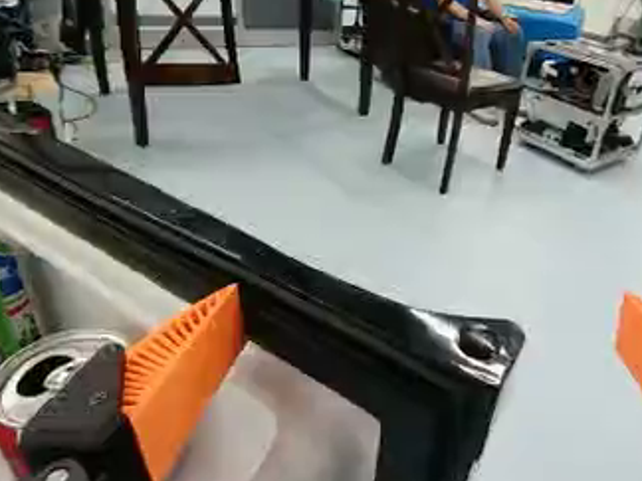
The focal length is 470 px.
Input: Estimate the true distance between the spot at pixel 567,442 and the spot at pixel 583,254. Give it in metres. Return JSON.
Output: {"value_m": 0.83}
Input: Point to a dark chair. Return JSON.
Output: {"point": [430, 50]}
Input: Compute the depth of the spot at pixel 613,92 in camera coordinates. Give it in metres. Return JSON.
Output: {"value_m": 1.94}
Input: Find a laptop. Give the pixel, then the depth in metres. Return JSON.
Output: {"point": null, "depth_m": null}
